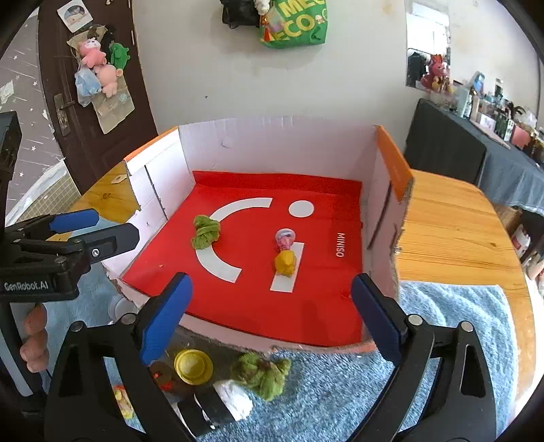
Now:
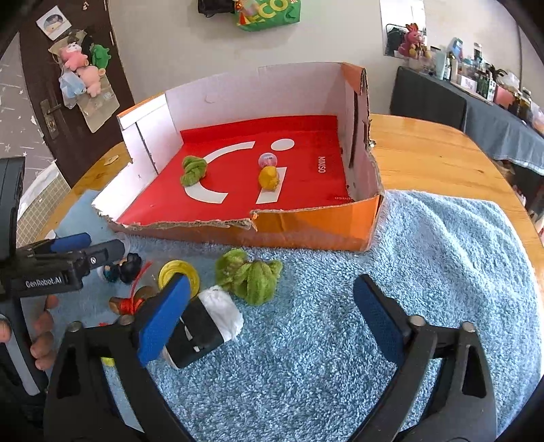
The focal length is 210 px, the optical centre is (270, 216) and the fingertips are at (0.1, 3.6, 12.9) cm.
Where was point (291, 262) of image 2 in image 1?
[299, 360]
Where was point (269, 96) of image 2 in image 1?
[291, 151]
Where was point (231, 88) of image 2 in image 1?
[252, 135]
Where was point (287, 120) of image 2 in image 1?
[308, 179]
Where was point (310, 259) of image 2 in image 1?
[317, 359]
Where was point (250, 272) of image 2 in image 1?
[263, 381]
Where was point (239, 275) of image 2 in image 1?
[253, 381]
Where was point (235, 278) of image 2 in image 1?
[249, 382]
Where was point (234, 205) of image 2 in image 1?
[248, 287]
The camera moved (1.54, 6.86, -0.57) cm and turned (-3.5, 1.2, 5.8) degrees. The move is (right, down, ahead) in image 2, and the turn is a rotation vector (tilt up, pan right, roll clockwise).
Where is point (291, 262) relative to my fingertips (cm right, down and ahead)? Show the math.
Same point in image 1: (299, 360)
Lens distortion: too large to triangulate
Depth by eye ≈ 15.0 cm
Right of the camera = (x - centre x) · depth / focal length = (291 - 270) · 15.0 / 210 = 1.5 cm
Down from the camera = (y - centre y) · depth / focal length = (262 - 216) · 15.0 / 210 = 3.3 cm
Offset = (right, down, depth) - fingertips = (1.5, 3.3, 15.0) - (0.1, 3.6, 12.9) = (1.4, -0.3, 2.1) cm
Between the fingers? no
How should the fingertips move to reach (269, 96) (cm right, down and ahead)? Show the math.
Same point in image 1: (291, 151)
Lens distortion: too large to triangulate
Depth by eye ≈ 26.3 cm
Right of the camera ≈ -0.2 cm
Down from the camera ≈ -17.0 cm
Offset = (right, down, depth) - fingertips = (-0.2, -17.0, 26.3) - (0.1, 3.6, 12.9) = (-0.3, -20.6, 13.4) cm
Between the fingers? no
